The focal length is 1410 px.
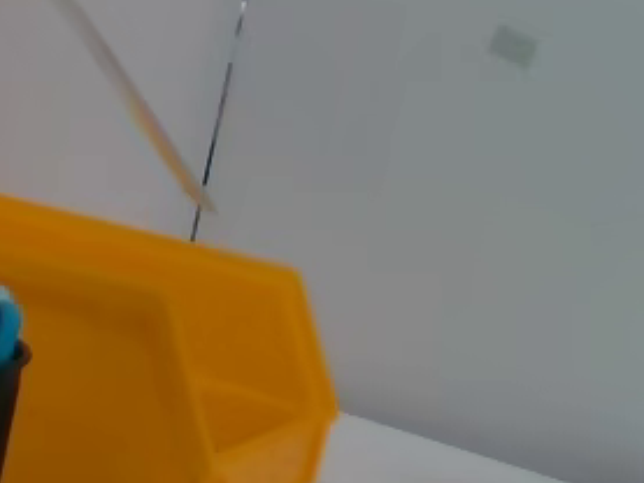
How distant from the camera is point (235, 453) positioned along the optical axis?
573mm

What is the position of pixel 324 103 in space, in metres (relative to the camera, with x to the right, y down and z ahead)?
(0.001, -0.096, 0.979)

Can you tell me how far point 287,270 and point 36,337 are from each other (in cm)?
14.2

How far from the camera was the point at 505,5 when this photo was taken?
36.68 inches

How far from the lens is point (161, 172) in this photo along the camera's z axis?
0.965 metres

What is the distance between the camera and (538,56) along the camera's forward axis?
36.41 inches

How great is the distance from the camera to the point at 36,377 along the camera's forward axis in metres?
0.579

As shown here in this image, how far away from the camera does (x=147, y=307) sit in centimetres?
55.3

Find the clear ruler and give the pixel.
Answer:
[87,33]

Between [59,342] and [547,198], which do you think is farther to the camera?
[547,198]

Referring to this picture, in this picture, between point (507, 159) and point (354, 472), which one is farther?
point (507, 159)

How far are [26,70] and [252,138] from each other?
229 mm

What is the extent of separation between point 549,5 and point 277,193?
23.1 centimetres

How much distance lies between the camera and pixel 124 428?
565 millimetres

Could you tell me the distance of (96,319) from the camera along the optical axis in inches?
22.24

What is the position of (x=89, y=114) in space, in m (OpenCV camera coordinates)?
(-0.141, -0.077, 0.869)

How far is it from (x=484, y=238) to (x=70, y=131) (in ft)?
0.913

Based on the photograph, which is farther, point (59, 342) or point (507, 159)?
point (507, 159)
